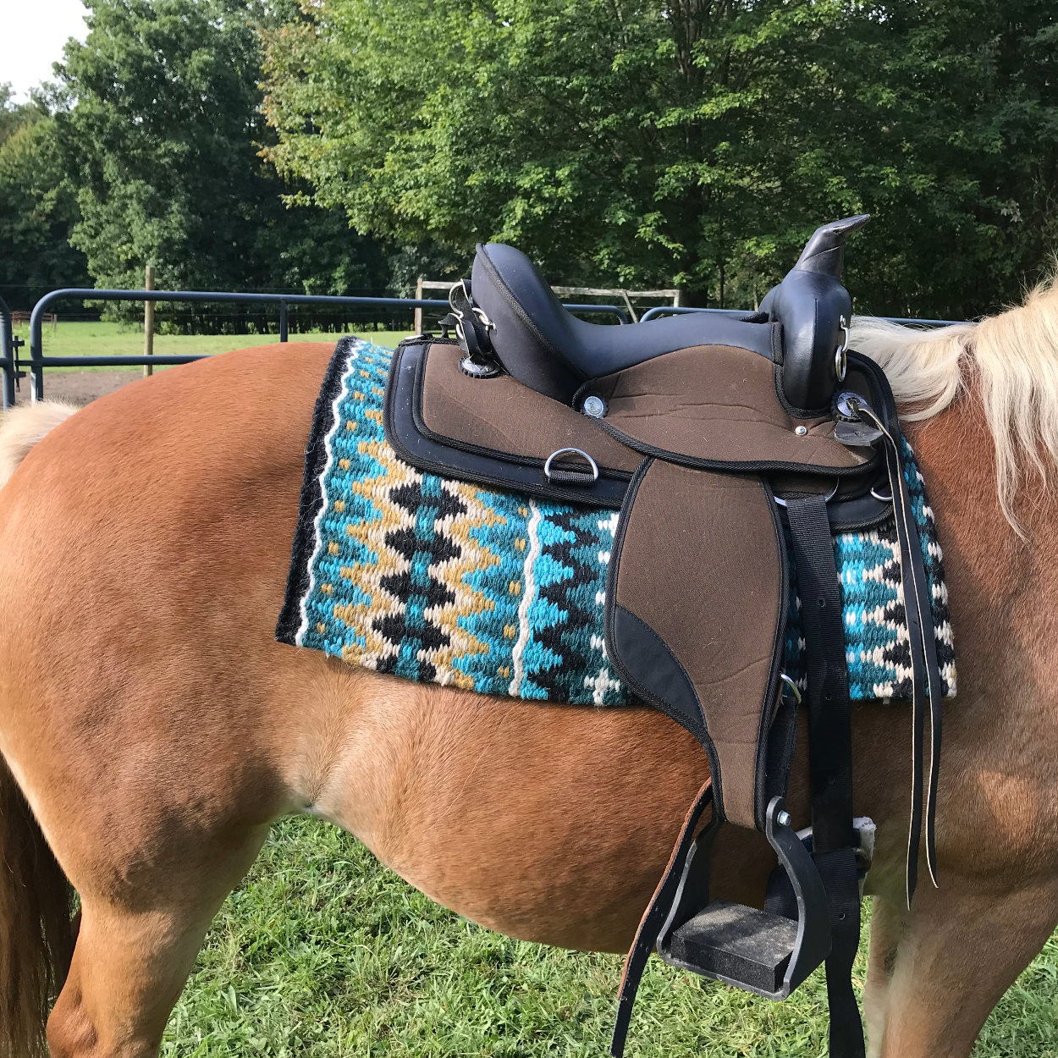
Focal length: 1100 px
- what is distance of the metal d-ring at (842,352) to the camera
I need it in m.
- 1.31 meters.
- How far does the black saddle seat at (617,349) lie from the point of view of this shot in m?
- 1.39 meters.
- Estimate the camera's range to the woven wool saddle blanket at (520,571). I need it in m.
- 1.25 meters.
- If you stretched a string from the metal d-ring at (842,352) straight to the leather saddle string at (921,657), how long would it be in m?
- 0.37 meters.
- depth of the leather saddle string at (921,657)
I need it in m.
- 1.21 meters.
